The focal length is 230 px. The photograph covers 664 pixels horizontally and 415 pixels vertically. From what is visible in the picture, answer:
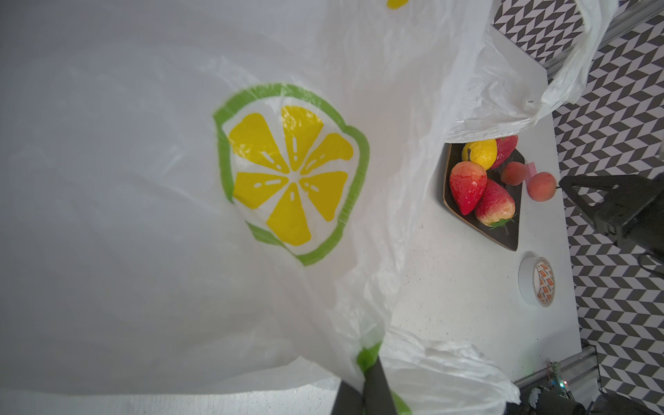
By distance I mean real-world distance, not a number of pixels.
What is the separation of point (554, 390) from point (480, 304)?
0.23m

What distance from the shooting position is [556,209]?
0.59 meters

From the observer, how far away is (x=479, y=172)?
35.5cm

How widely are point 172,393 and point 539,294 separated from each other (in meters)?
0.56

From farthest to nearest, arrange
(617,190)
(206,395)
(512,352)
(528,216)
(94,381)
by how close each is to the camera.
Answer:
(528,216) → (512,352) → (617,190) → (206,395) → (94,381)

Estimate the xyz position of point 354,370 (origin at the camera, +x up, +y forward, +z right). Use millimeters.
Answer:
(-45, 75, 2)

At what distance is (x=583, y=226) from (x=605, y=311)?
192mm

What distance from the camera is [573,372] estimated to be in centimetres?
48.7

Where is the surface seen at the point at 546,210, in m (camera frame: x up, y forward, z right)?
(0.022, 0.558, 0.473)

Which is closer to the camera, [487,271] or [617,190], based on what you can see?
[617,190]

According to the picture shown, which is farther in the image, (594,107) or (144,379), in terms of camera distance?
(594,107)

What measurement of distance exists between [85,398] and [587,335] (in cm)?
88.7

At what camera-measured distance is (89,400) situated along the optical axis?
0.564 ft

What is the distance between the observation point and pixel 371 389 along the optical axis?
0.215ft

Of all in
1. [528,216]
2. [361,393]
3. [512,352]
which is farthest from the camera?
[528,216]

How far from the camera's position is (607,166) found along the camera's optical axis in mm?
564

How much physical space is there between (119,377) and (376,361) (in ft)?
0.72

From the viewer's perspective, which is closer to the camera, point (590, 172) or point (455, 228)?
point (455, 228)

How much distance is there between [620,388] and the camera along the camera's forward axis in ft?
1.69

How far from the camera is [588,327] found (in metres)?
0.57

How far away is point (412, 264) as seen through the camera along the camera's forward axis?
0.33m

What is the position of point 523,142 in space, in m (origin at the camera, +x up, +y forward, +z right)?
(0.175, 0.558, 0.419)

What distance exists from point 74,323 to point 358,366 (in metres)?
0.22
